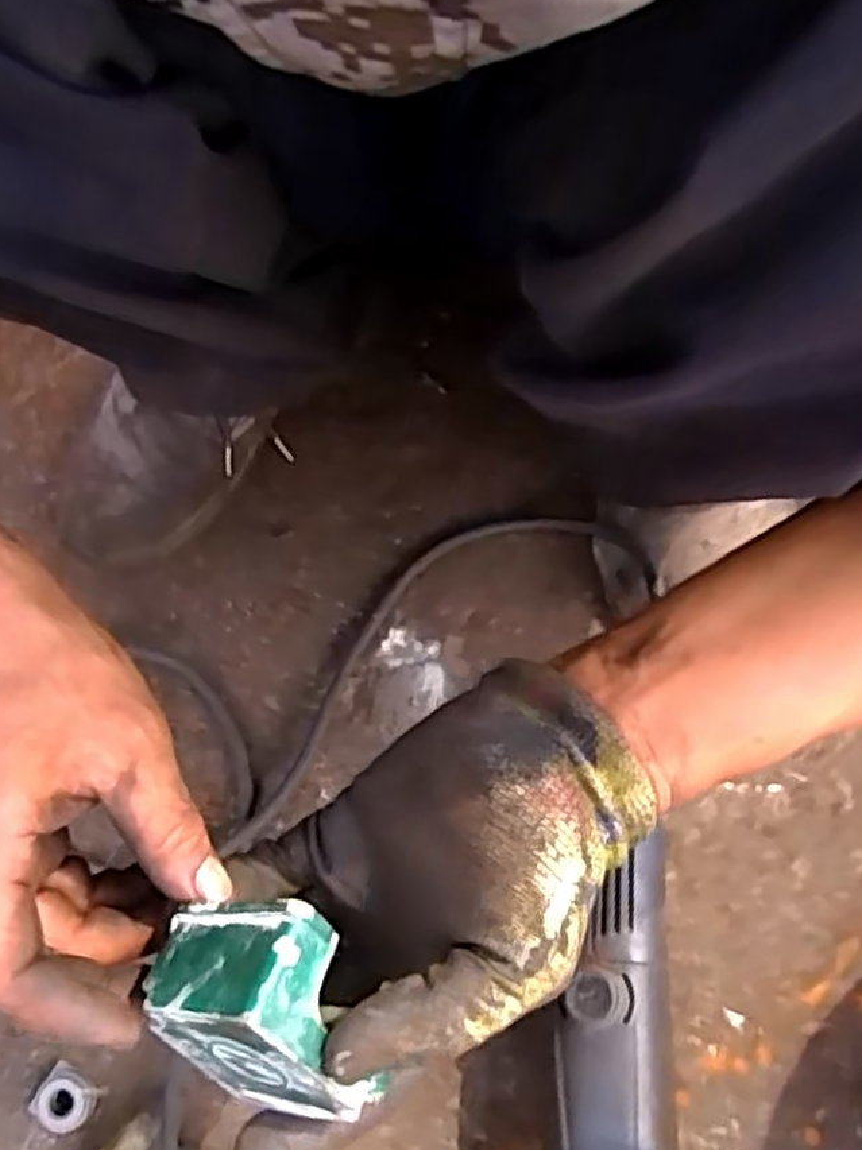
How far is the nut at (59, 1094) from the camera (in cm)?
46.9
